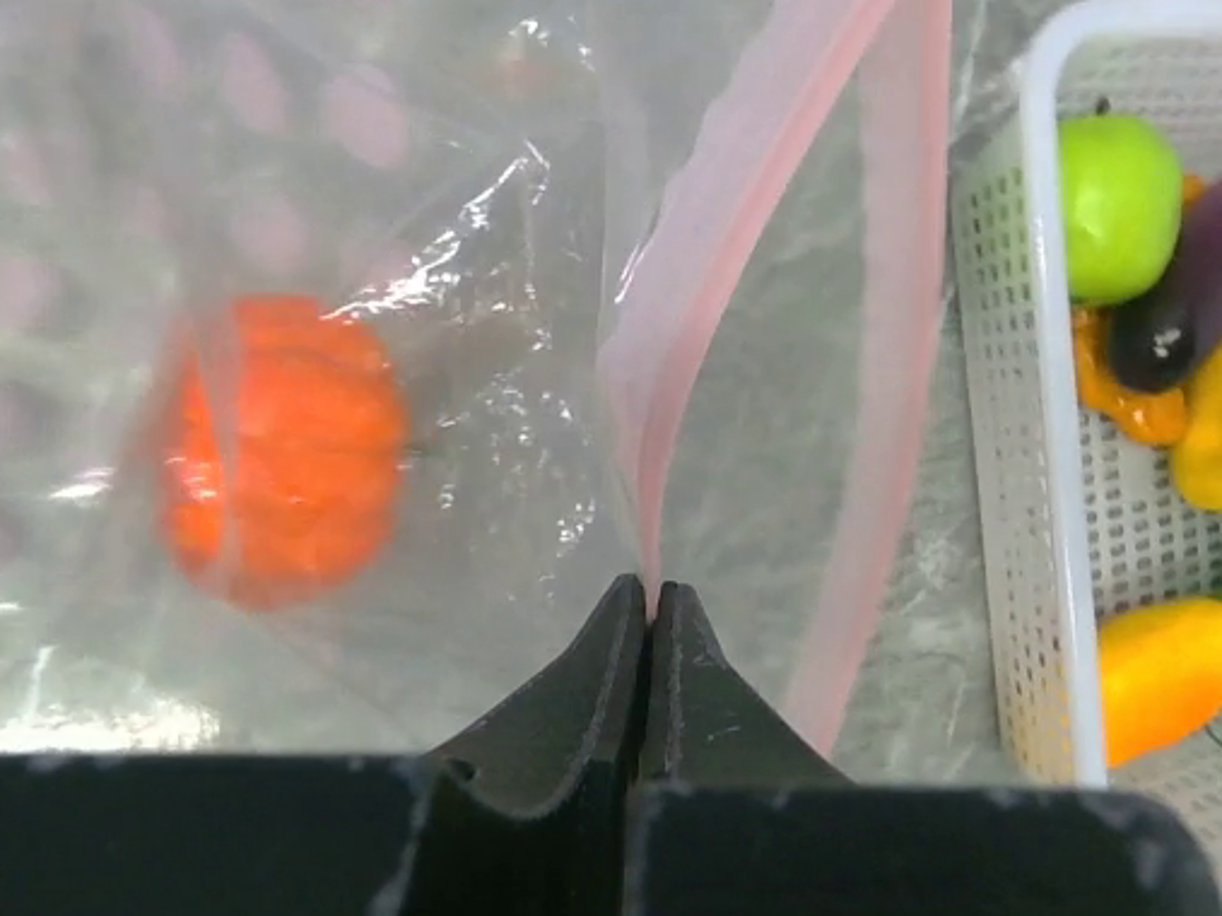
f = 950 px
Question: Where is the purple eggplant relative to the red-orange tomato near x=302, y=485 in the image, left or right?
Answer: right

Question: Measured from the red-orange tomato near x=302, y=485, is the purple eggplant up or down in the camera frame?
Answer: up

